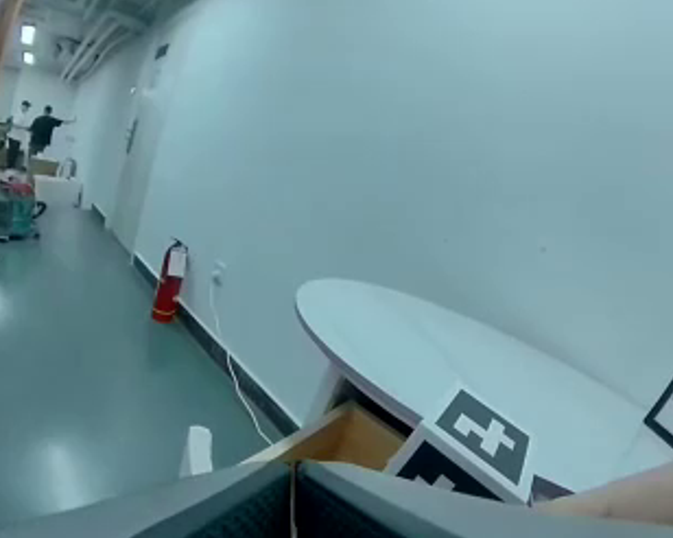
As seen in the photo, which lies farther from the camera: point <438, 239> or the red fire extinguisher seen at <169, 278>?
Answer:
the red fire extinguisher seen at <169, 278>
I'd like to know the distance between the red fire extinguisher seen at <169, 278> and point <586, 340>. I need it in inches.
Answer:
70.7 inches
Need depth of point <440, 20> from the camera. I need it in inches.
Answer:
38.1 inches
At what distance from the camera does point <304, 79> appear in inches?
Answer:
52.5 inches
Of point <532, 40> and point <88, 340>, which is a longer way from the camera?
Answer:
point <88, 340>
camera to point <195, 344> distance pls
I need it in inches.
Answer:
66.0 inches
